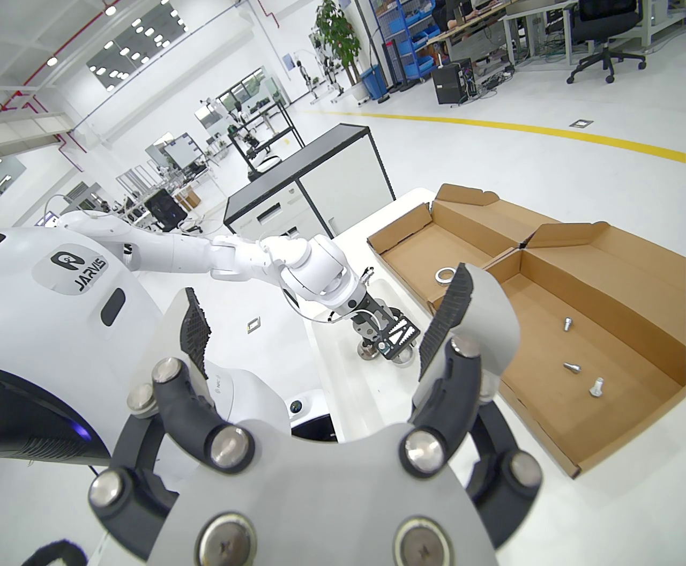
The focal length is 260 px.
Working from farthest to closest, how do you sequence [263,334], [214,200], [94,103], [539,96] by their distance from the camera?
[94,103], [214,200], [539,96], [263,334]

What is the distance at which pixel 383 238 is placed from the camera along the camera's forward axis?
779mm

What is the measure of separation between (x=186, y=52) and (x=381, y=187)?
613.1 cm

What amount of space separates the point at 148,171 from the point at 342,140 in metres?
6.103

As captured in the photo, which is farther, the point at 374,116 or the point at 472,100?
the point at 374,116

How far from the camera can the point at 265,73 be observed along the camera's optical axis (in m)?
5.112

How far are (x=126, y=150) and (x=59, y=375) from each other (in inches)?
281.25

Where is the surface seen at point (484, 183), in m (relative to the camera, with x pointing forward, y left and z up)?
(1.952, -1.197, 0.700)

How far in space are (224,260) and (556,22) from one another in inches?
193.68

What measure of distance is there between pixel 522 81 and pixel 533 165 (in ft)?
6.501

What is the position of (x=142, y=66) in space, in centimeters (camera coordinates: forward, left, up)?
(481.5, 372.8, 410.8)

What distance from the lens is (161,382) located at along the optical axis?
7.5 cm

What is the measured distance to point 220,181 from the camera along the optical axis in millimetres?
4418

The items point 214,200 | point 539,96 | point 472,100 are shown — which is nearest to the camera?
point 539,96

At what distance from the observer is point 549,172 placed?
5.549 feet

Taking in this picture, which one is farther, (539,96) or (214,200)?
(214,200)

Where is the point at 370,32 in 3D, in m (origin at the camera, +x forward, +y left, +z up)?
(4.004, -0.653, 3.945)

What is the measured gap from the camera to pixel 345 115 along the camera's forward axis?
4.629 m

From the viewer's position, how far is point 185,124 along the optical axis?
5.380 m

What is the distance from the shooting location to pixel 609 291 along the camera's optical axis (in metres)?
0.373

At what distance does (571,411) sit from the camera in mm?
344

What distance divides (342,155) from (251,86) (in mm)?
5568
